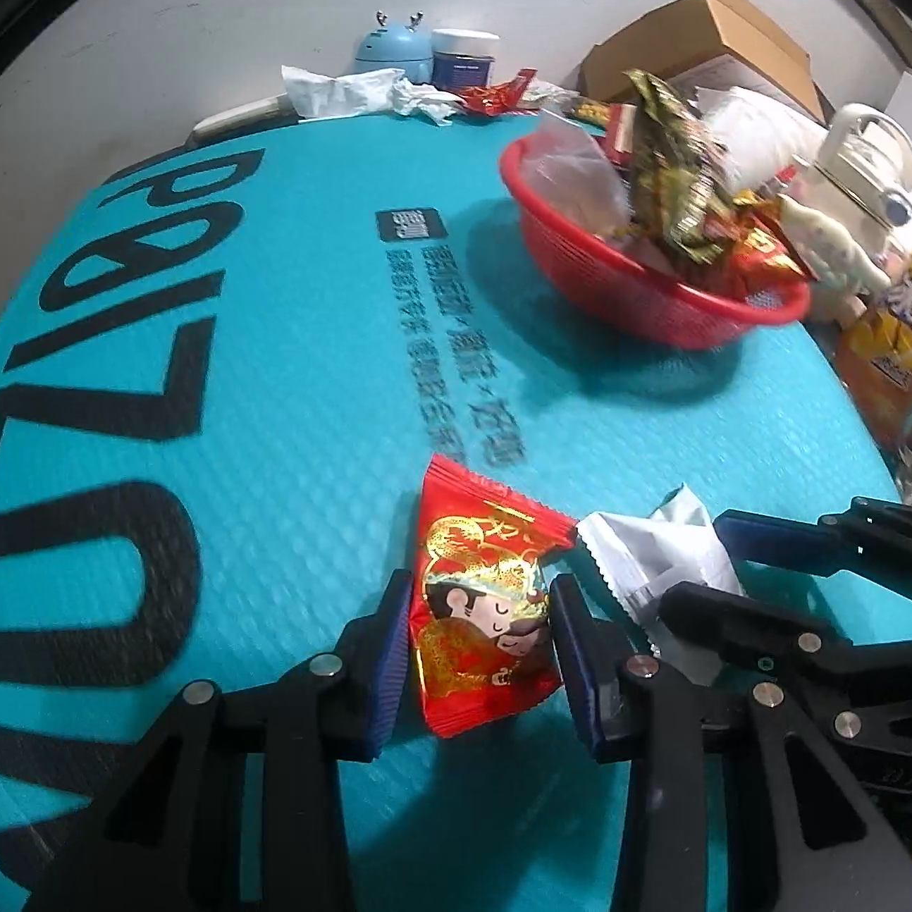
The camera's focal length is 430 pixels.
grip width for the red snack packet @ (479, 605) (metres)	0.035
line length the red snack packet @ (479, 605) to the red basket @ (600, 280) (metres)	0.133
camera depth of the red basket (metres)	0.159
